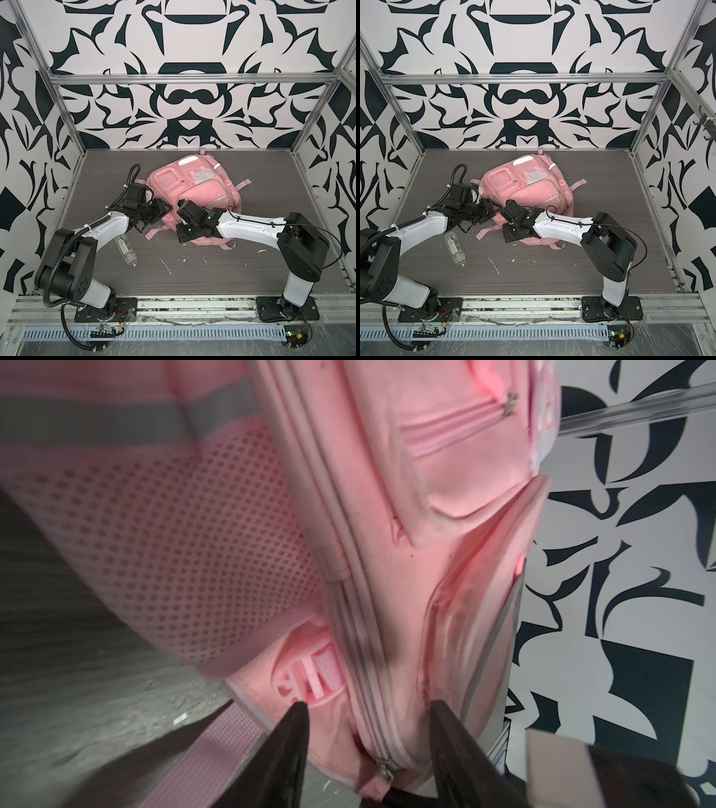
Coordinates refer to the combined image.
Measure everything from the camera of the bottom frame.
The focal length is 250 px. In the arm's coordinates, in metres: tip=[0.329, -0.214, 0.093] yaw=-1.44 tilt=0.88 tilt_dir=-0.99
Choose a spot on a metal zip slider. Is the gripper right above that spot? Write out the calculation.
Metal zip slider: at (384, 771)
Spot straight below the gripper: (298, 679)
Error right in the picture: about 0.042 m
Error up in the picture: about -0.063 m
Picture right, in the arm's axes = (cos(yaw), sin(yaw)) = (cos(-1.44), sin(-1.44)) = (0.130, -0.991)
Picture up, in the arm's axes = (-sin(yaw), cos(yaw)) = (0.991, 0.130)
Move = error right * picture right + error up * picture up = 0.042 * (0.130, -0.991) + (-0.063) * (0.991, 0.130) = (-0.057, -0.050) m
Goal = tip + move = (0.329, -0.214) + (-0.057, -0.050) = (0.272, -0.264) m
Distance to move = sqrt((-0.057)^2 + (-0.050)^2) = 0.076 m
Lined up (within 0.02 m)? 0.076 >= 0.02, so no
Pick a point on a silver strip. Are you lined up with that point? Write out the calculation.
Silver strip: at (116, 422)
Spot straight below the gripper: (298, 679)
Error right in the picture: about -0.056 m
Error up in the picture: about 0.090 m
Picture right, in the arm's axes = (cos(yaw), sin(yaw)) = (cos(-1.44), sin(-1.44)) = (0.130, -0.991)
Picture up, in the arm's axes = (-sin(yaw), cos(yaw)) = (0.991, 0.130)
Move = error right * picture right + error up * picture up = -0.056 * (0.130, -0.991) + 0.090 * (0.991, 0.130) = (0.082, 0.067) m
Goal = tip + move = (0.329, -0.214) + (0.082, 0.067) = (0.411, -0.147) m
Distance to move = sqrt(0.082^2 + 0.067^2) = 0.106 m
Lined up (within 0.02 m)? 0.106 >= 0.02, so no
